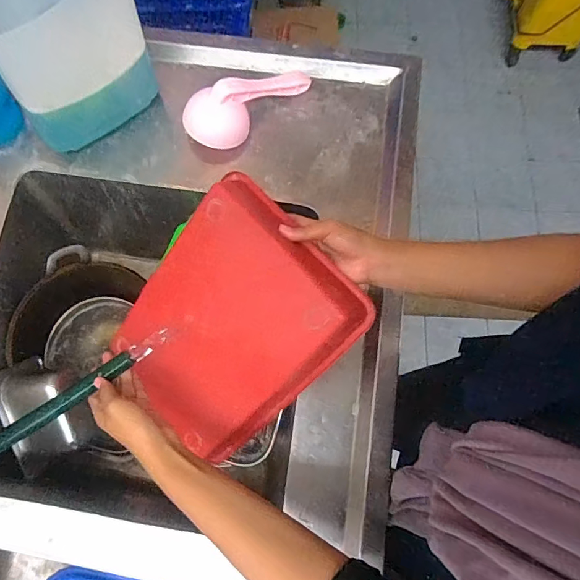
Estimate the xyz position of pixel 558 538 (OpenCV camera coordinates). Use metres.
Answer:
(0.129, 0.124, 0.224)

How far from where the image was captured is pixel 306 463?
1.715 ft

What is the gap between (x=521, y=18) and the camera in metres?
1.55

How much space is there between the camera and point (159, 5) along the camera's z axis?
76.6cm

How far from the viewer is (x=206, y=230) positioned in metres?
0.52

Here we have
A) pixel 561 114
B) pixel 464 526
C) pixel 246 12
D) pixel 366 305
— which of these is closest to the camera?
pixel 464 526

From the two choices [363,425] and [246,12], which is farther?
[246,12]

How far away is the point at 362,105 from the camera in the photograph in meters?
0.69

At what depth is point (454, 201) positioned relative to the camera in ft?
5.20

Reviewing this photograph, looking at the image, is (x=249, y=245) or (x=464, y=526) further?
(x=249, y=245)

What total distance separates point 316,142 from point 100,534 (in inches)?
23.76

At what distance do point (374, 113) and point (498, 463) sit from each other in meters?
0.54

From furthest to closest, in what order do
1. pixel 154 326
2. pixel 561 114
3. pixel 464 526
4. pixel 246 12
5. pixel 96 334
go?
pixel 561 114 → pixel 246 12 → pixel 96 334 → pixel 154 326 → pixel 464 526

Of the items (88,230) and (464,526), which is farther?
(88,230)

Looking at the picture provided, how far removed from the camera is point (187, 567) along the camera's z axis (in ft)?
1.54

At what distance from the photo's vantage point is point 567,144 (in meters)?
1.65

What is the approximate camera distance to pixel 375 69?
2.265 feet

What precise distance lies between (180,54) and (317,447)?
23.90 inches

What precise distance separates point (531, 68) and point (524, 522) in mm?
1850

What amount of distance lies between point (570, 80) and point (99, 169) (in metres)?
1.70

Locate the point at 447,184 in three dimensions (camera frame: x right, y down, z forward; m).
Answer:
(0.509, -0.345, 1.592)

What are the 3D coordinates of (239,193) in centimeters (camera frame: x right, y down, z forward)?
(-6.6, -11.4, 52.6)

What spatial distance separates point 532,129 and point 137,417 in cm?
173.0
